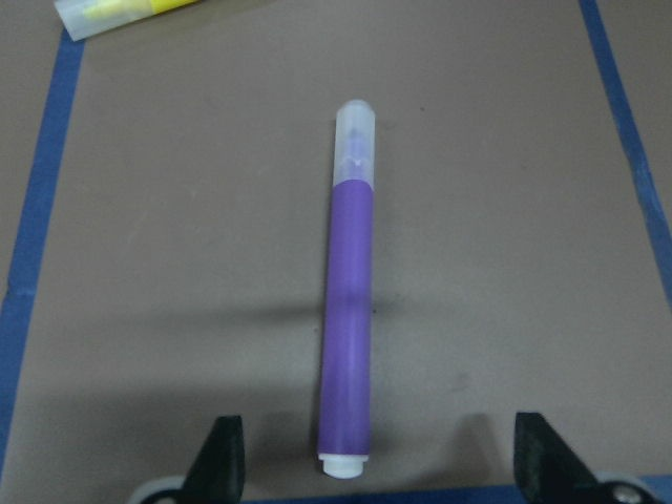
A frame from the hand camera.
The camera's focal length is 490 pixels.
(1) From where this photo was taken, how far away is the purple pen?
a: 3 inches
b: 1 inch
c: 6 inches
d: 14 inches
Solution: c
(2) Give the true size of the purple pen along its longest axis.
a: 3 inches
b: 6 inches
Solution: b
